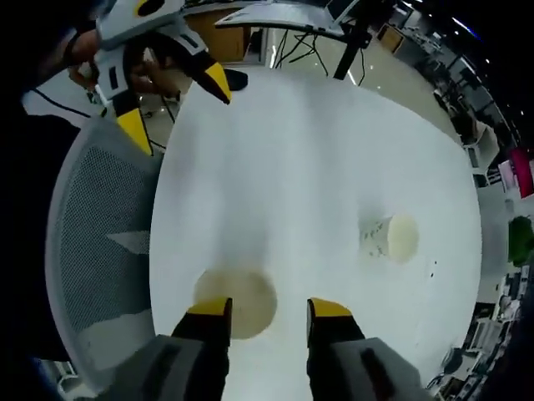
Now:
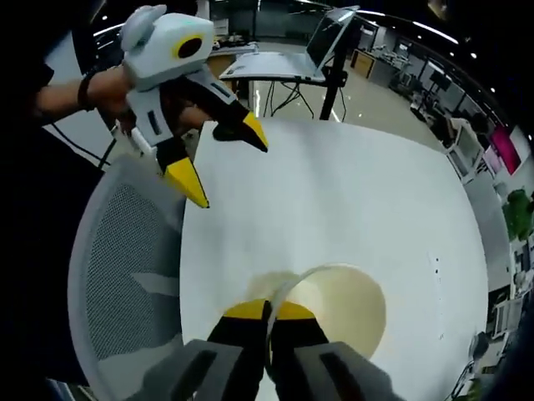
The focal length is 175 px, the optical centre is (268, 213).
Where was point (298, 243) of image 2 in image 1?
[280, 213]
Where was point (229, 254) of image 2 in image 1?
[203, 217]
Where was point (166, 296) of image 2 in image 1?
[141, 258]
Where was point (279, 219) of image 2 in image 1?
[263, 182]
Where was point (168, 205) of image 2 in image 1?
[145, 162]
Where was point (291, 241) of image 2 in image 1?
[273, 210]
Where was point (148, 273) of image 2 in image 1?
[121, 235]
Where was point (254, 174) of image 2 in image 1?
[243, 128]
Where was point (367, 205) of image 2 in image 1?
[369, 182]
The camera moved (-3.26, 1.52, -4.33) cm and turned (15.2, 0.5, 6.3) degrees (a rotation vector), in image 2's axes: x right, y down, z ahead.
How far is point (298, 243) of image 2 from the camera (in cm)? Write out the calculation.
In image 1: (280, 213)
Lens distortion: small
Corrected for the turn = (280, 213) rotated by (-15.2, -0.5, -6.3) degrees = (281, 259)
Disparity in x = 281 - 298 = -17 px
Pixels from centre = 281 - 268 = 13 px
Depth = (focal length × move right - pixels from centre × move ahead) / disparity = (175 × (-3.26) - 13 × (-4.33)) / (-17) = (-570.5 - (-56.29)) / (-17) = -514.21 / (-17) = 30.2 cm
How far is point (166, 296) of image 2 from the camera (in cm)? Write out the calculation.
In image 1: (141, 258)
Lens distortion: too large to triangulate
Estimated depth ≈ 26.9 cm
